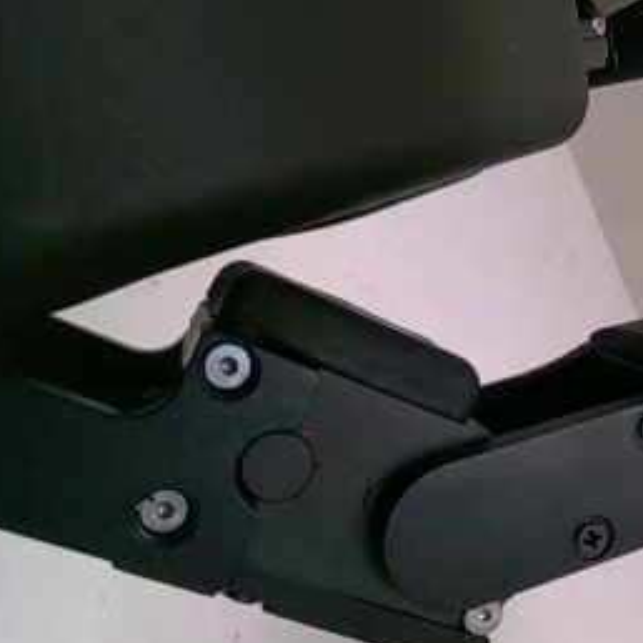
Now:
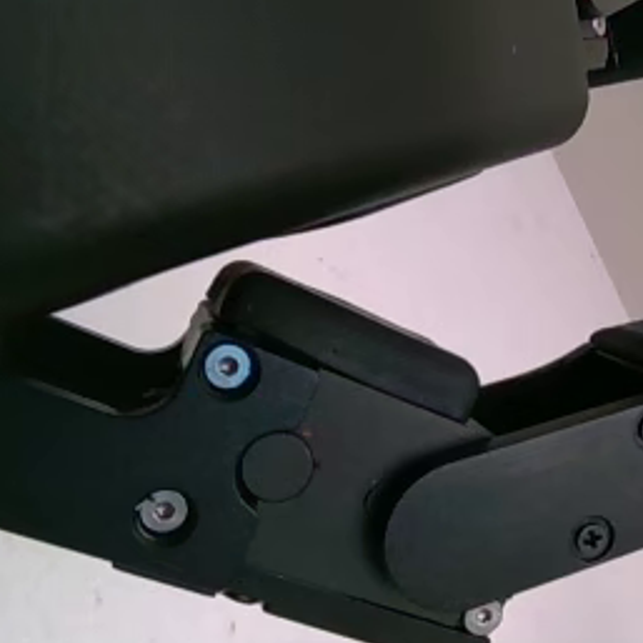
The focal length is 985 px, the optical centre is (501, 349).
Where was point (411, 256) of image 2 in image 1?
[433, 278]
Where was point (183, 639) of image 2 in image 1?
out of view
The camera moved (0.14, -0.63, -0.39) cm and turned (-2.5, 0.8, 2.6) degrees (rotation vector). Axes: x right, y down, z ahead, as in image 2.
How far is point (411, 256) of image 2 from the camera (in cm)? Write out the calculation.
In image 1: (433, 278)
Lens distortion: small
Corrected for the turn = (433, 278) rotated by (2.5, -0.8, -2.6) degrees = (415, 238)
Shift in y = 238 - 256 = -18 px
Pixels from centre = 238 - 349 = -111 px
Depth = (focal length * move down - pixels from centre * move ahead) / shift = (985 * (-0.63) - (-111) * (-0.39)) / (-18) = (-620.55 - 43.29) / (-18) = -663.84 / (-18) = 36.9 cm
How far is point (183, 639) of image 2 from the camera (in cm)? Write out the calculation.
In image 1: out of view, so can't triangulate
Depth: about 21.8 cm
